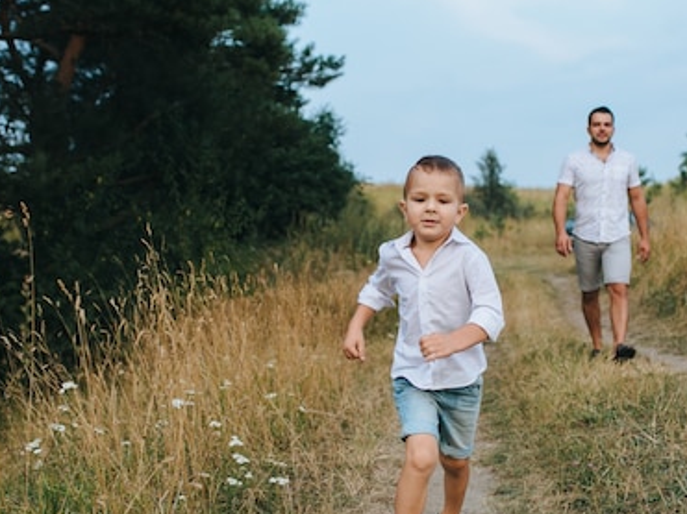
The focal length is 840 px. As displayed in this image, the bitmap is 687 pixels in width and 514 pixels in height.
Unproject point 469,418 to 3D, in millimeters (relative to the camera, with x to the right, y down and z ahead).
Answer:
(535, 688, 3523)

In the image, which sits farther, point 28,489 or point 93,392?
point 93,392

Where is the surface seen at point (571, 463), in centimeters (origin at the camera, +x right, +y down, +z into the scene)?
(125, 114, 450)

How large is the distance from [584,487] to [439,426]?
41.2 inches

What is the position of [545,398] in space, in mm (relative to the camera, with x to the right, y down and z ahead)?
(1400, 985, 5710)

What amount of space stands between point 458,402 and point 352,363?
164 inches

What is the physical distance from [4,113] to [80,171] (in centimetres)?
347

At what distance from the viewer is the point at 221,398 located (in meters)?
5.41

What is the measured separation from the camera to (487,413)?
6.25 metres

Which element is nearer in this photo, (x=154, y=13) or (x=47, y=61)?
(x=154, y=13)

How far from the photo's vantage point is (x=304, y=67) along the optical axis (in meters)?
16.5

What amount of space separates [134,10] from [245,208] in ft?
11.1

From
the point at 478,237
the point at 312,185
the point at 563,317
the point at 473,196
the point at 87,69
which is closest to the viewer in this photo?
the point at 563,317

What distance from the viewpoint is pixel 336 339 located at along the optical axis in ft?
27.4

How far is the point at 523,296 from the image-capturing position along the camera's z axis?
12060 mm

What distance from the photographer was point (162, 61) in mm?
12887

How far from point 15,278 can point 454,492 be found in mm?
8876

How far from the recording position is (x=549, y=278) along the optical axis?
15.6 meters

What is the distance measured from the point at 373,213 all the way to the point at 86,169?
11.8 meters

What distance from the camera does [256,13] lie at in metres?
14.6

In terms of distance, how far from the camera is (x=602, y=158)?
23.4 ft

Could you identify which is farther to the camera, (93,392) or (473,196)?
(473,196)

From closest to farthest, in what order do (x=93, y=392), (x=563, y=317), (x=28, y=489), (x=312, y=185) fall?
(x=28, y=489) < (x=93, y=392) < (x=563, y=317) < (x=312, y=185)
